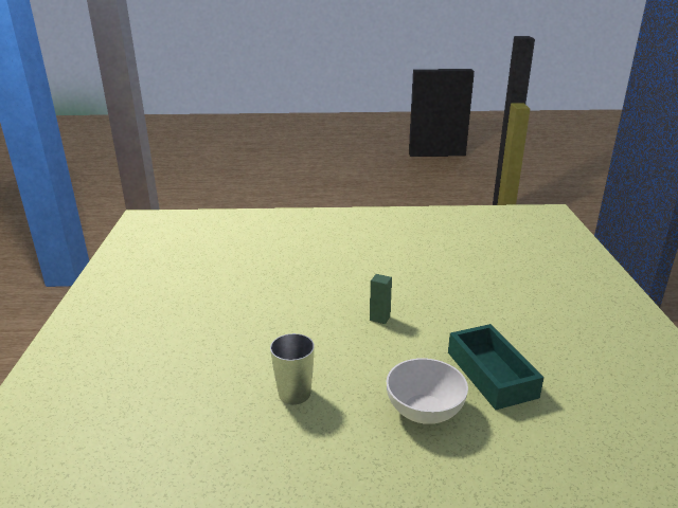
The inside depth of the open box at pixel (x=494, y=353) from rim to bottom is 1.1 inches.
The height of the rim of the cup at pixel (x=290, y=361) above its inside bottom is 3.0 inches.
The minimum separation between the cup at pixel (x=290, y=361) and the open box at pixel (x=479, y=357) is 8.5 inches.
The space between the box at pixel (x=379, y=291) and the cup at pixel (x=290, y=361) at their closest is 7.1 inches.
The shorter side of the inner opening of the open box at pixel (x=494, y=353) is 2.1 inches.
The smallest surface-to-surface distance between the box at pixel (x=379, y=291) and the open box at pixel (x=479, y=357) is 4.6 inches.
